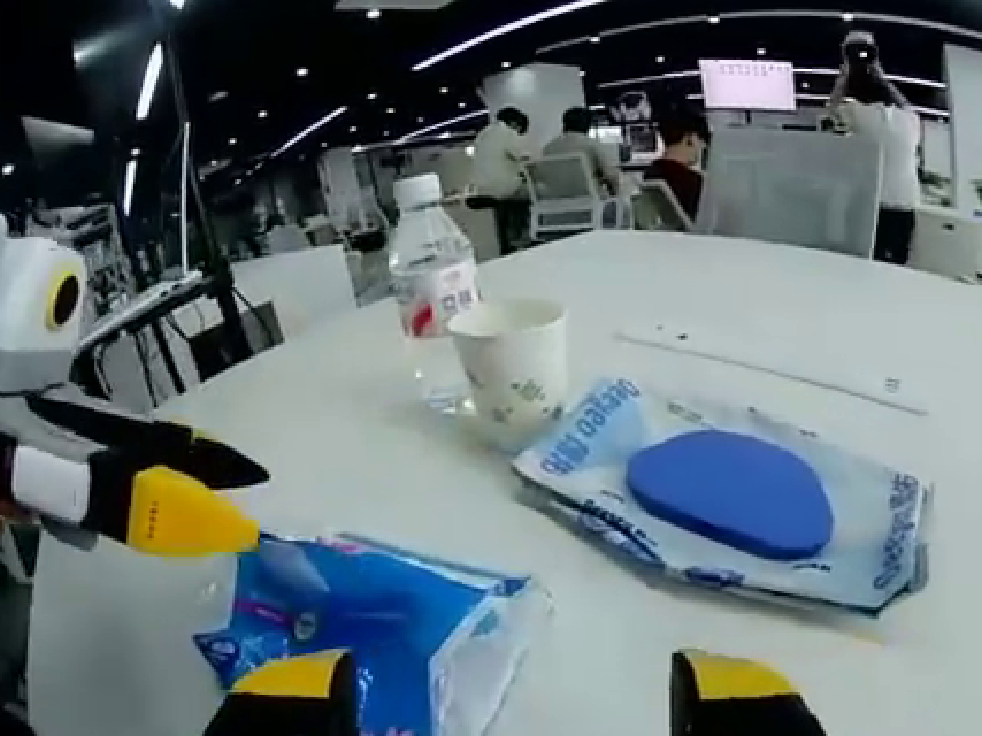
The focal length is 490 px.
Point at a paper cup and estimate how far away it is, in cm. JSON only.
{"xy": [511, 341], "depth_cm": 27.1}
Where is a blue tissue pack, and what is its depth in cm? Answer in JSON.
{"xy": [433, 629], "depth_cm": 15.3}
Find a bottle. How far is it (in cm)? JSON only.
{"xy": [433, 270], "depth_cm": 32.0}
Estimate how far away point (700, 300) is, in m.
0.529
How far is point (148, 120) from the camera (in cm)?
293.4
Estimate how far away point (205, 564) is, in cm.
26.0
